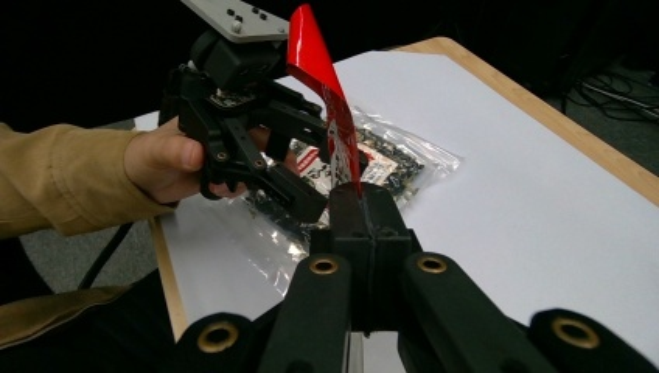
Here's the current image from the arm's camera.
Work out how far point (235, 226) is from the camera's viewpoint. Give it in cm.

That's 35.9 cm.

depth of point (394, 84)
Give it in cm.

Somewhere near 52.8 cm.

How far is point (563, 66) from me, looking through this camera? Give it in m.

Roughly 1.465 m from the viewpoint.

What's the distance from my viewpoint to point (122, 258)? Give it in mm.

Around 1101 mm.

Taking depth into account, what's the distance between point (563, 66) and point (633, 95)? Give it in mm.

Roughly 478 mm.

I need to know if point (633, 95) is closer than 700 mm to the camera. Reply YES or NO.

NO.

